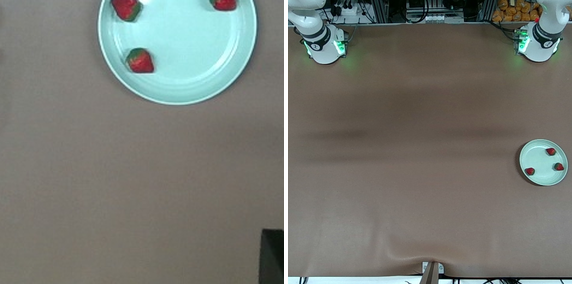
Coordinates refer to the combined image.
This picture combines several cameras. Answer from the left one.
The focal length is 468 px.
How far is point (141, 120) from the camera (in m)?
0.63
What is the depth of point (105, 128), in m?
0.64
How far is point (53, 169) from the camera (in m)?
0.65
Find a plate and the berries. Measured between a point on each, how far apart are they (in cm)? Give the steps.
Plate: pixel (179, 34), depth ≈ 60.8 cm
Berries: pixel (125, 6), depth ≈ 58.0 cm
Difference across the image ≈ 7.6 cm
Depth difference = 60.8 − 58.0 = 2.8 cm
Total distance = √(difference across the image² + depth difference²) = √(7.6² + 2.8²) = 8.1 cm
